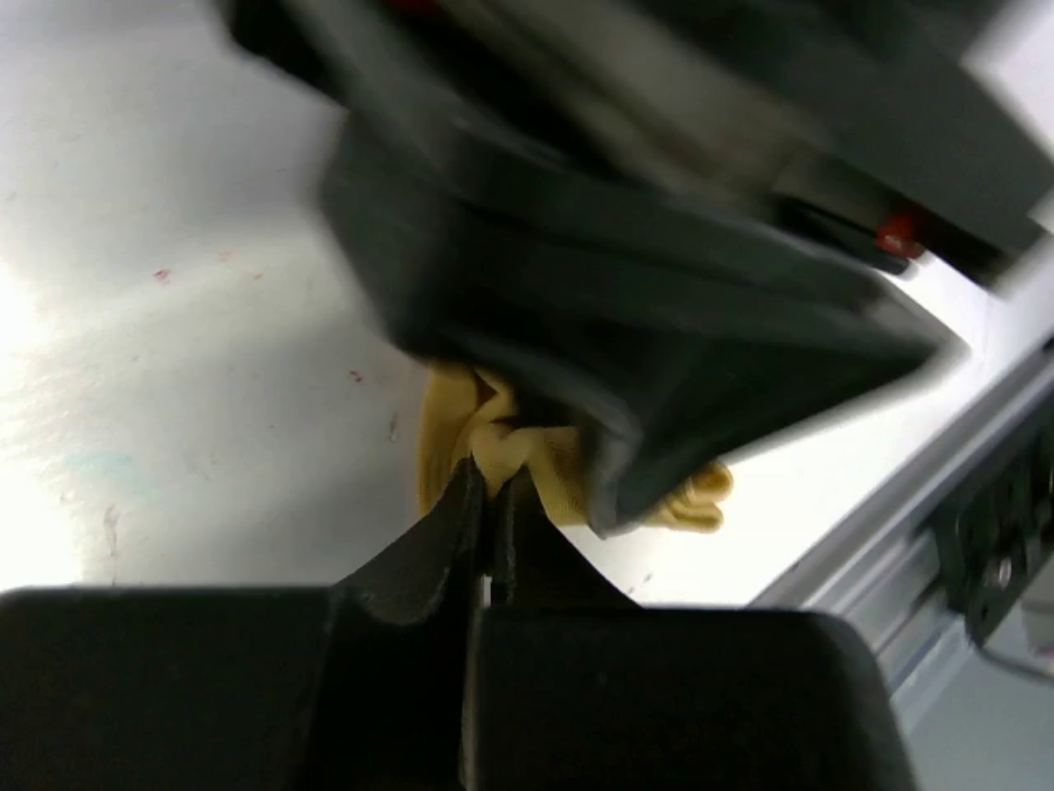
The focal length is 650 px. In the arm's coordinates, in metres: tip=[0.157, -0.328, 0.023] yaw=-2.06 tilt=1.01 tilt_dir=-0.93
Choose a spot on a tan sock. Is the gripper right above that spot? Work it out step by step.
Tan sock: pixel (442, 432)
Spot straight below the gripper: (499, 476)
Error right in the image ≈ -0.012 m
Error up in the image ≈ 0.010 m
Image right, in the arm's axes = (cos(yaw), sin(yaw)) = (cos(-2.06), sin(-2.06)) = (-0.470, -0.883)
Image up, in the arm's axes = (-sin(yaw), cos(yaw)) = (0.883, -0.470)
Move = error right × image right + error up × image up = -0.012 × (-0.470, -0.883) + 0.010 × (0.883, -0.470) = (0.014, 0.006) m
Goal = tip + move = (0.157, -0.328) + (0.014, 0.006) = (0.171, -0.322) m
Length of the move = √(0.014² + 0.006²) = 0.015 m
Lined up (within 0.02 m)? 0.015 < 0.02, so yes
